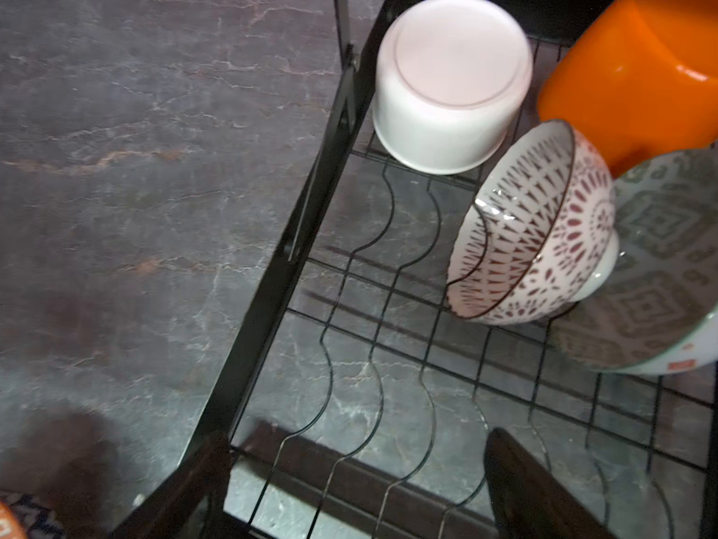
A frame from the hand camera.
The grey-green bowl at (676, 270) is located 223 millimeters from the end effector's fingertips.
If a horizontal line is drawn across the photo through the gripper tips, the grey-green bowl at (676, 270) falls above it.
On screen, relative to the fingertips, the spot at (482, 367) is higher.
